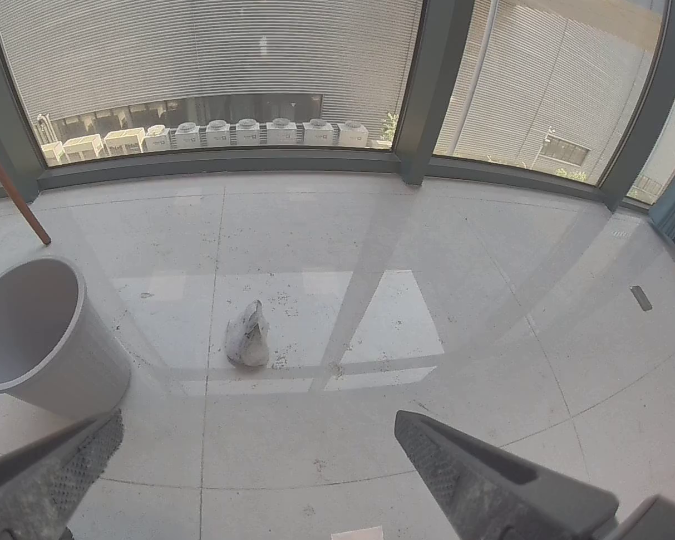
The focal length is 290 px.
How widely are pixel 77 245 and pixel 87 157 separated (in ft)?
1.599

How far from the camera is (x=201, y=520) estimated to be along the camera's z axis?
323mm

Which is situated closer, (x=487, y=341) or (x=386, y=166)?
(x=487, y=341)

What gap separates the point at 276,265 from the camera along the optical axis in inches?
27.67

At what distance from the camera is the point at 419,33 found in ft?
2.710

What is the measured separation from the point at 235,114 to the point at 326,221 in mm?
517

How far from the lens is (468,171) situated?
3.909 ft

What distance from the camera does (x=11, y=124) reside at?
1.722ft

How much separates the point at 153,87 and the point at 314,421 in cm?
108.9

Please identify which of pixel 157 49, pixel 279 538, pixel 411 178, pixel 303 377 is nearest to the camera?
pixel 279 538

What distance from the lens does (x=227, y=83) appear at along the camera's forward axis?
32.34 inches

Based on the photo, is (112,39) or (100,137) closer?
(112,39)

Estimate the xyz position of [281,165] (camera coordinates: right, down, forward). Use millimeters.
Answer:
(-190, -380, 1003)

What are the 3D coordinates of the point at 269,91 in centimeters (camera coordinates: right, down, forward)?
(-20.4, -61.5, 88.3)

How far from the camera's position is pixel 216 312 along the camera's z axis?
0.579 m

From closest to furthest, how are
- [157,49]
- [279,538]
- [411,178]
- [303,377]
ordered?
[279,538]
[303,377]
[157,49]
[411,178]

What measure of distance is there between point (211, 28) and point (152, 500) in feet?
3.921

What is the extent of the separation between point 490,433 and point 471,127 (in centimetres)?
112.5

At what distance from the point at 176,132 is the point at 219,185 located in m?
0.283

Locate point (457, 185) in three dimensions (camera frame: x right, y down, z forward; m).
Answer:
(0.499, -0.338, 1.170)

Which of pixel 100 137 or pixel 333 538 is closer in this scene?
pixel 333 538

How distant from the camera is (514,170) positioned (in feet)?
4.288

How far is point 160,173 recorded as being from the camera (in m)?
0.877
